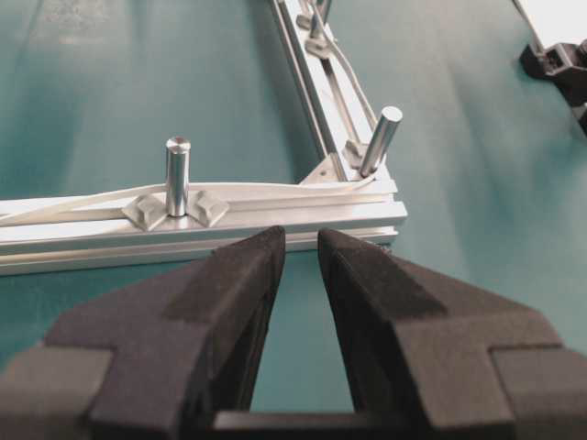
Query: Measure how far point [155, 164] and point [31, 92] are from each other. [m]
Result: Approx. 0.110 m.
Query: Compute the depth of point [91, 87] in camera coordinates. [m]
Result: Approx. 0.429 m.
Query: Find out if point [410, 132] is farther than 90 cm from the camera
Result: No.
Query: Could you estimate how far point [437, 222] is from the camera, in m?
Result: Approx. 0.406 m.
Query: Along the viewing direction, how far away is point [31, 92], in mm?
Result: Approx. 416 mm.
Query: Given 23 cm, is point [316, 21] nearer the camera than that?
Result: No.
